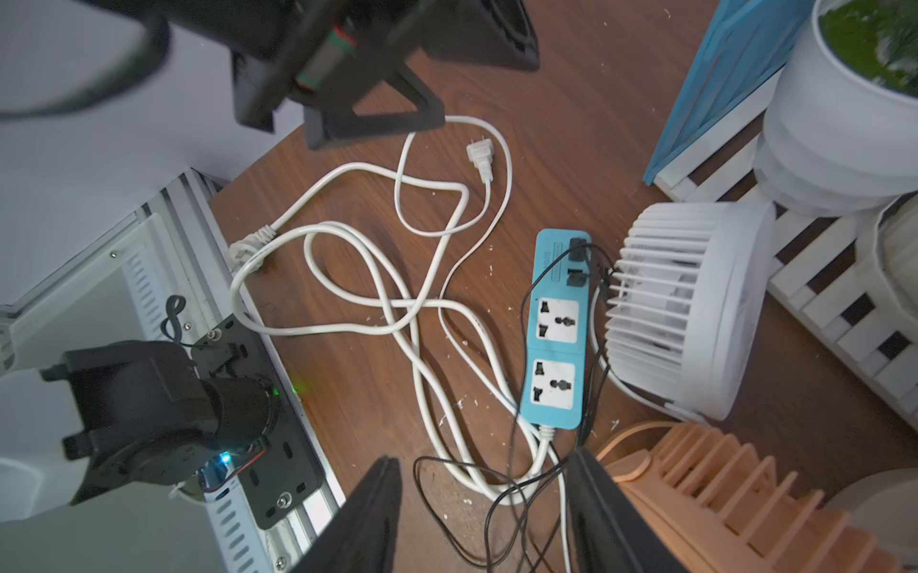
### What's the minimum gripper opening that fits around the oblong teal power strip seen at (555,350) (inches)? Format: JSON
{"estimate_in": 1.9}

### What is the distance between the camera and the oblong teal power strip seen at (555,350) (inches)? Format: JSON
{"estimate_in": 10.4}

